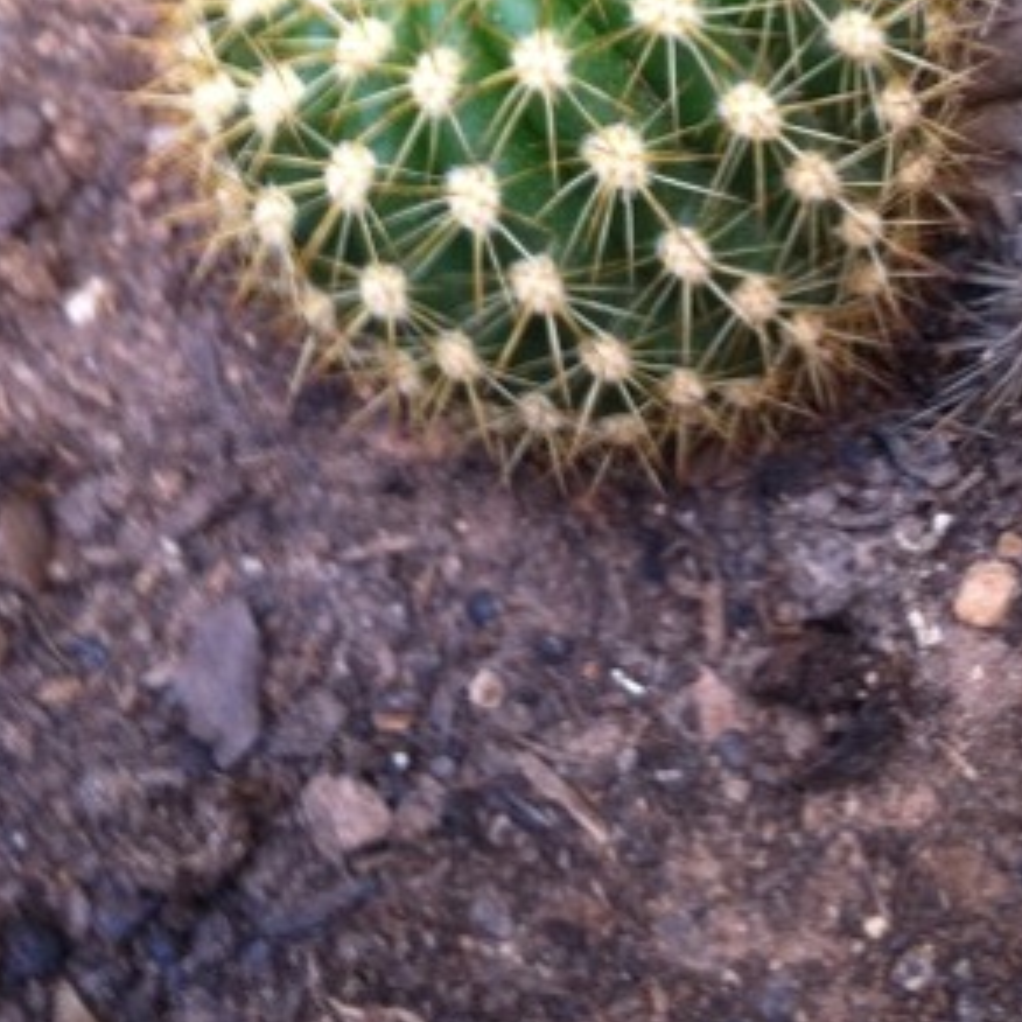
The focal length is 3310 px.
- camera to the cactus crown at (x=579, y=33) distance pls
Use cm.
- Estimated at 22.2 cm.
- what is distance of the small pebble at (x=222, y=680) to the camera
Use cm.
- Close to 24.0 cm.
